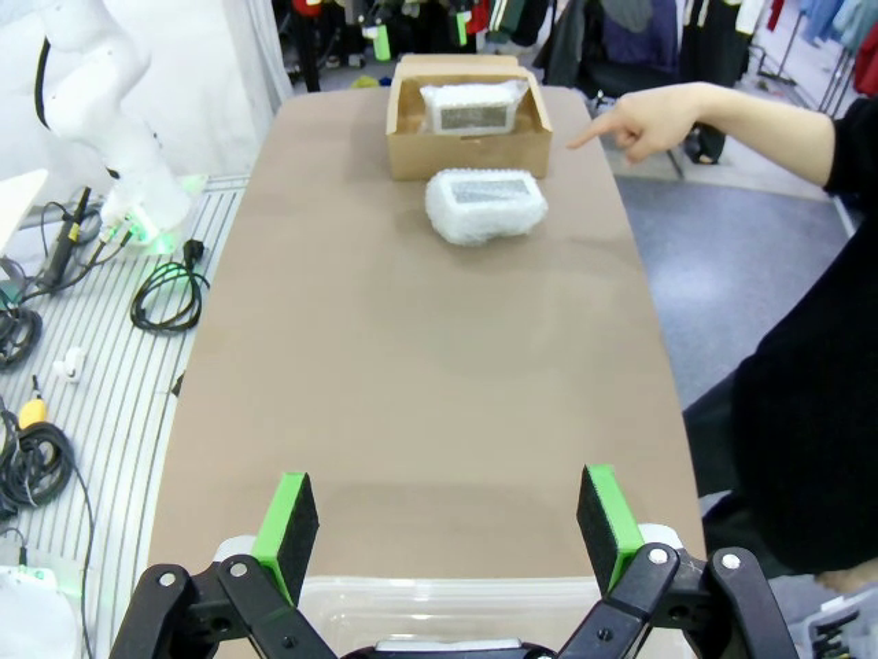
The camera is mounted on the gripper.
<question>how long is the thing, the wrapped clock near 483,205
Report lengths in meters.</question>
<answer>0.160 m</answer>
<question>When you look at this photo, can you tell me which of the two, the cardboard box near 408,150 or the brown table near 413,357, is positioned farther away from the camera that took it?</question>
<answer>The cardboard box</answer>
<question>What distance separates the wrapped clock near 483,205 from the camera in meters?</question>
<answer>0.623 m</answer>
